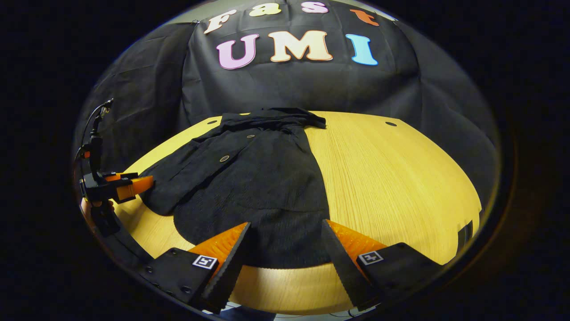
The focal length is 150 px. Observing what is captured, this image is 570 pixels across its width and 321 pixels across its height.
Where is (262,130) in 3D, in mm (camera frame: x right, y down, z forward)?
(-52, -137, 389)

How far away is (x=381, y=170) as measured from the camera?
0.218 metres

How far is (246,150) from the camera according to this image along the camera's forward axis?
29.7cm

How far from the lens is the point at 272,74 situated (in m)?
0.642

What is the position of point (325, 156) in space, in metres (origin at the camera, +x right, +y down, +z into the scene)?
(0.084, -0.040, 0.271)

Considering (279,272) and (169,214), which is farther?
(169,214)

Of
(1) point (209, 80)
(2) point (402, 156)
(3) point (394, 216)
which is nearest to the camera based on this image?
(3) point (394, 216)

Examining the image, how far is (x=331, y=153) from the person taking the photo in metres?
0.279

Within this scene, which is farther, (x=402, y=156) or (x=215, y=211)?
(x=402, y=156)

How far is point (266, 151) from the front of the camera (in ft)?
0.940

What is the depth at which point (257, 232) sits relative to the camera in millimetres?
146

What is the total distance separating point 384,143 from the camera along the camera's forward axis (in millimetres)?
304

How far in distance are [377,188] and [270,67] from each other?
0.848m

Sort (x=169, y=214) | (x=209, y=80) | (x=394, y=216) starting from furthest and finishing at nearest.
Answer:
(x=209, y=80) → (x=169, y=214) → (x=394, y=216)

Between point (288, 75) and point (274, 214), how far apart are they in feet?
2.702

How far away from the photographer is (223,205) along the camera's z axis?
0.602ft

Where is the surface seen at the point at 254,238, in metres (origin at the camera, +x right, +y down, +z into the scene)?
(-0.029, 0.078, 0.141)

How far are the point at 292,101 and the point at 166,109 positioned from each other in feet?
2.906

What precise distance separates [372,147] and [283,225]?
0.282 metres

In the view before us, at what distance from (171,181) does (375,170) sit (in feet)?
1.255

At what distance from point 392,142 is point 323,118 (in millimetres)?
223

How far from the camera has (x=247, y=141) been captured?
1.097ft

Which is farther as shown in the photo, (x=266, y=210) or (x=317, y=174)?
(x=317, y=174)
